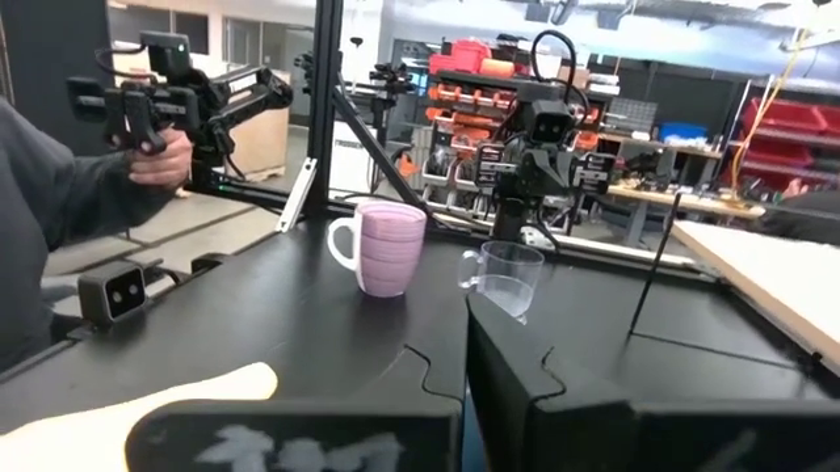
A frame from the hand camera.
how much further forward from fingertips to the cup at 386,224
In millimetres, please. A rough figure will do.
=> around 372 mm
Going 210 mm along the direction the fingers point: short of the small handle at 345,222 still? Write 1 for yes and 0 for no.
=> 1
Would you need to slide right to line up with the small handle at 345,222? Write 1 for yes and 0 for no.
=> 0
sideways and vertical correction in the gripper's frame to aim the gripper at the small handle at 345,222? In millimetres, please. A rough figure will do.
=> left by 106 mm / down by 111 mm
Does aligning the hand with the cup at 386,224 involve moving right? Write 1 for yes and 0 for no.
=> 0
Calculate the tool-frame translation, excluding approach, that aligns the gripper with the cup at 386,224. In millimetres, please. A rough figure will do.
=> left by 53 mm / down by 104 mm
